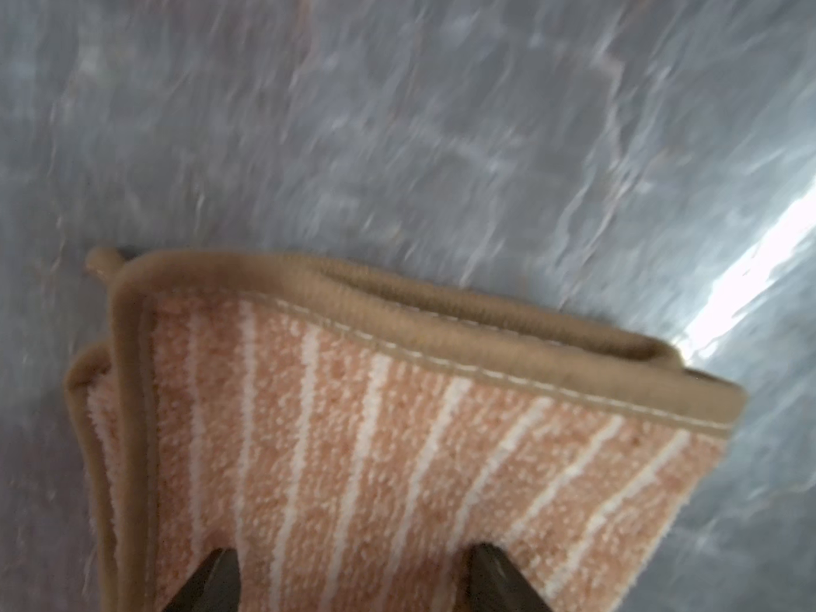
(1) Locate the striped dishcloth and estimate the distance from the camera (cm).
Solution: 404,479, 9.1 cm
